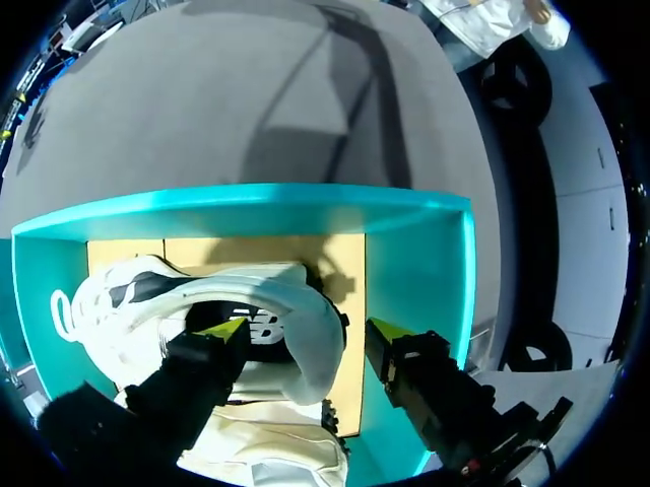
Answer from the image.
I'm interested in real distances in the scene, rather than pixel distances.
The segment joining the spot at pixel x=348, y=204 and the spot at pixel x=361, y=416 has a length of 28.2 centimeters.
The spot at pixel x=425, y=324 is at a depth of 12.1 centimeters.
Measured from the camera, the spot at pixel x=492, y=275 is 27.1 centimeters away.
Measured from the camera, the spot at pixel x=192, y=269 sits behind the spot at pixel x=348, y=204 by 10.8 centimeters.
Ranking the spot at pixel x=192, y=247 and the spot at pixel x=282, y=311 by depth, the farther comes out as the spot at pixel x=192, y=247.
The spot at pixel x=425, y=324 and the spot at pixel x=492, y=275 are 26.9 centimeters apart.
